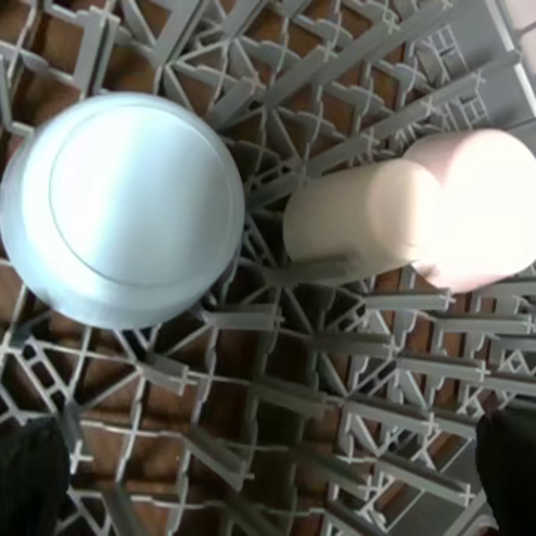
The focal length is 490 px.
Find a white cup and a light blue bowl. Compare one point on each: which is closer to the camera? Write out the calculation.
White cup: at (359, 224), depth: about 26.6 cm
Light blue bowl: at (121, 209), depth: about 20.5 cm
Comparison: 20.5 < 26.6
Closer to the camera: light blue bowl
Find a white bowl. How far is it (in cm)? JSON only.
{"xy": [486, 201], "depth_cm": 31.0}
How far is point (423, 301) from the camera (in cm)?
31.3
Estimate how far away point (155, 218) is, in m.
0.21
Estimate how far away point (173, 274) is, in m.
0.21
